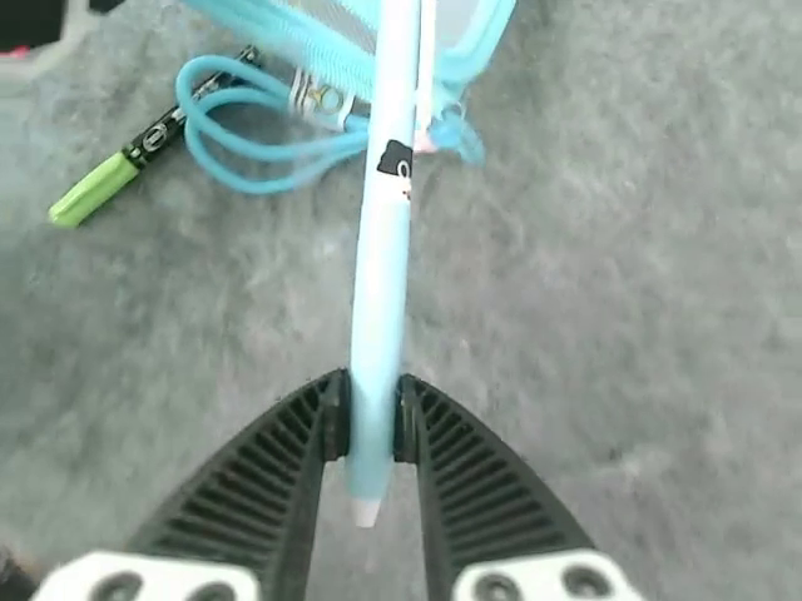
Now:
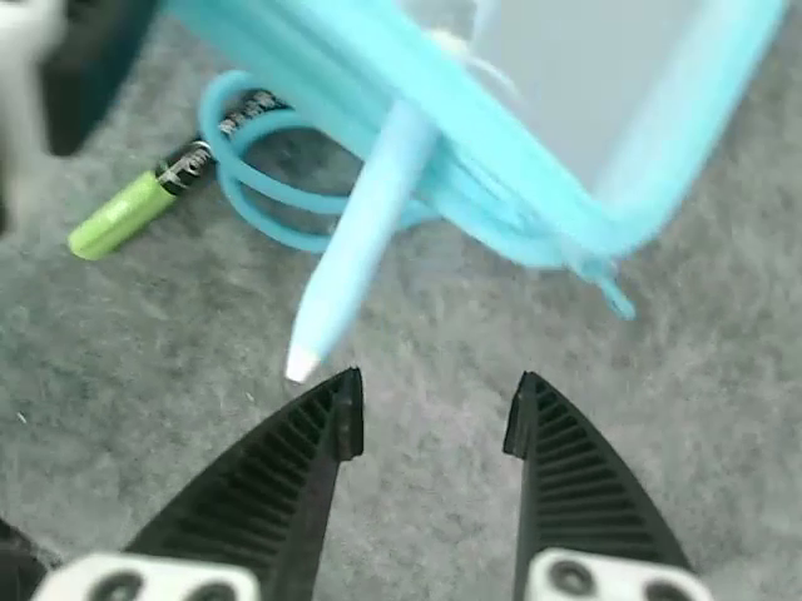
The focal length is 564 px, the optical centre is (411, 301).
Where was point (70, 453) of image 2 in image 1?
[32, 423]
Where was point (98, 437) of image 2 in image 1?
[60, 402]
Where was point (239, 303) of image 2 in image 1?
[189, 259]
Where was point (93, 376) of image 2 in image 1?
[58, 342]
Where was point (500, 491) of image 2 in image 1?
hidden
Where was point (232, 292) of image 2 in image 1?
[183, 250]
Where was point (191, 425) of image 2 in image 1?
[146, 379]
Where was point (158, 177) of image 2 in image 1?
[125, 153]
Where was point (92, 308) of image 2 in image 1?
[62, 277]
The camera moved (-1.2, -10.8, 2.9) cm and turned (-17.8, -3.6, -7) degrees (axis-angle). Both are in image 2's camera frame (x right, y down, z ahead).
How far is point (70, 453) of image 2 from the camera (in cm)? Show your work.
Match in image 1: (32, 423)
Lens distortion: small
Without the rotation = (32, 423) rotated by (17.8, 3.6, 7) degrees = (82, 202)
Disparity in y = 202 - 453 = -251 px
Pixels from centre = 202 - 301 = -99 px
Depth = (focal length * move down - pixels from centre * move ahead) / disparity = (564 * (-10.8) - (-99) * 2.9) / (-251) = (-6091.2 - (-287.1)) / (-251) = -5804.1 / (-251) = 23.1 cm
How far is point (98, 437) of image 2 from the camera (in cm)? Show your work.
Match in image 1: (60, 402)
Lens distortion: small
Without the rotation = (60, 402) rotated by (17.8, 3.6, 7) degrees = (107, 185)
Disparity in y = 185 - 437 = -252 px
Pixels from centre = 185 - 301 = -116 px
Depth = (focal length * move down - pixels from centre * move ahead) / disparity = (564 * (-10.8) - (-116) * 2.9) / (-252) = (-6091.2 - (-336.4)) / (-252) = -5754.8 / (-252) = 22.8 cm
